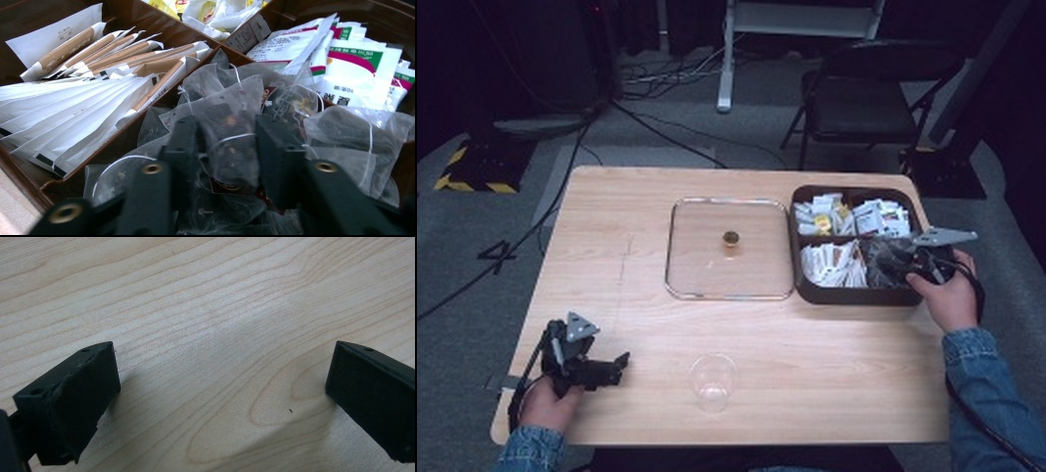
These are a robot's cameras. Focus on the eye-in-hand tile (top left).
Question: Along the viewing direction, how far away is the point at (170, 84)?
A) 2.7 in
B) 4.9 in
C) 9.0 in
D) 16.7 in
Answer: B

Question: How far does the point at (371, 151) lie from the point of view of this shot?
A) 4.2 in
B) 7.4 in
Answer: A

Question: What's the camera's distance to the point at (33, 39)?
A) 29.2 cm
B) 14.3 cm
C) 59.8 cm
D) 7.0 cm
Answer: B

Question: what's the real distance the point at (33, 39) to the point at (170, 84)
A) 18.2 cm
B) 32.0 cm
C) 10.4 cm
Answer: C

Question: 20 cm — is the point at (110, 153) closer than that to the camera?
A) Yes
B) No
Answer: A

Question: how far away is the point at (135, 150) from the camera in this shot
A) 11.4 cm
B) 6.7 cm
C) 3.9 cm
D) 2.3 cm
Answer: A

